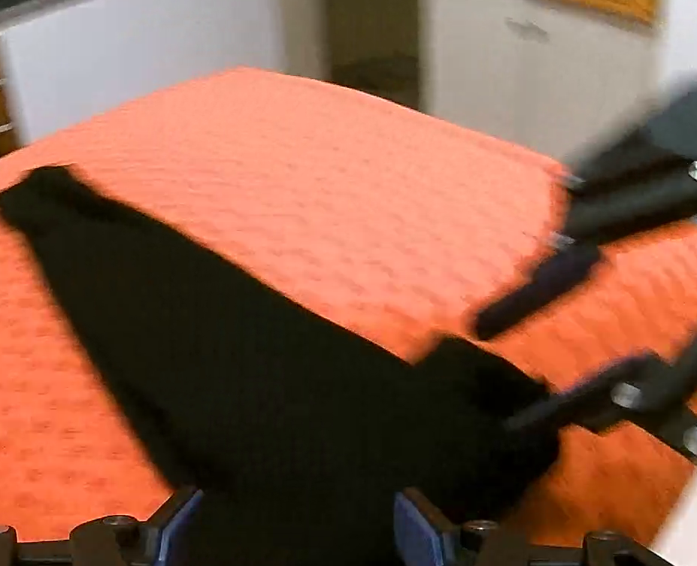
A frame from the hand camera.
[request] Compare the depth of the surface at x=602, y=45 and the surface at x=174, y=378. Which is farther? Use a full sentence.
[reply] As for the surface at x=602, y=45 and the surface at x=174, y=378, the farther away is the surface at x=602, y=45.
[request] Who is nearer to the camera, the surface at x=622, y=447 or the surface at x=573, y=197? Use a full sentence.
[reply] Of the surface at x=622, y=447 and the surface at x=573, y=197, the one in front from the camera's view is the surface at x=573, y=197.
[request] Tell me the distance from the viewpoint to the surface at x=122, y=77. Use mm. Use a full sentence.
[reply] The scene depth at the surface at x=122, y=77 is 1927mm.
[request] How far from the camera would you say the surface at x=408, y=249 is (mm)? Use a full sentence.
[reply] The depth of the surface at x=408, y=249 is 408mm.
